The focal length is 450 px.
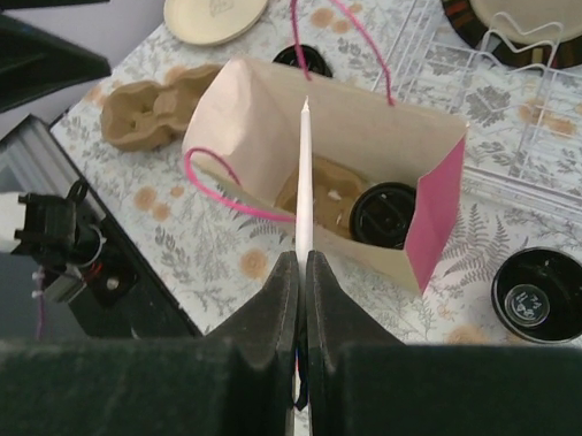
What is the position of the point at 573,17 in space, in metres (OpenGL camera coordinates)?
(0.332, 0.235, -0.506)

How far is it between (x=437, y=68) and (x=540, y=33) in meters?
0.138

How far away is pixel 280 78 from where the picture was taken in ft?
1.329

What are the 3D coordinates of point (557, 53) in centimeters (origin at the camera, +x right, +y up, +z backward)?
(33.5, 20.7, -54.4)

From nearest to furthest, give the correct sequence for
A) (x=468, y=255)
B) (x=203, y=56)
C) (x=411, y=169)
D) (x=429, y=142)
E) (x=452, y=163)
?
(x=452, y=163), (x=429, y=142), (x=411, y=169), (x=468, y=255), (x=203, y=56)

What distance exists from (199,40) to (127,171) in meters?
0.252

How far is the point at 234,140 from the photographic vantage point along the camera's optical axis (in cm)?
43.6

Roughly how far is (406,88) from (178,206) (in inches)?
14.95

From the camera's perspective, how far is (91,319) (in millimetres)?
678

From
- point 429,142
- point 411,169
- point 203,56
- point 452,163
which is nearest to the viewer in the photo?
point 452,163

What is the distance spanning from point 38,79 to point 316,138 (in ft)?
1.026

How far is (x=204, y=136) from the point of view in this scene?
1.344 feet

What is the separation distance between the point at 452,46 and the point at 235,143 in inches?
15.31

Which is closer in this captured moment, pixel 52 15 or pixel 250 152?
pixel 250 152

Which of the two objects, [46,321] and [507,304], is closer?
[507,304]

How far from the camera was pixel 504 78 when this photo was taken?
0.600 m

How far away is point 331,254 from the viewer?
1.958 feet

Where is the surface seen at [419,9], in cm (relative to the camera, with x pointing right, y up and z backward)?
(19.7, 32.0, -67.2)

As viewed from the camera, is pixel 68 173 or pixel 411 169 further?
pixel 68 173

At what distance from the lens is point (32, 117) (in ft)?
2.749

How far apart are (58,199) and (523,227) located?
59.7 centimetres

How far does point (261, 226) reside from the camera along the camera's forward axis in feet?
2.104

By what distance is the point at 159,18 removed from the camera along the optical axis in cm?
84.9
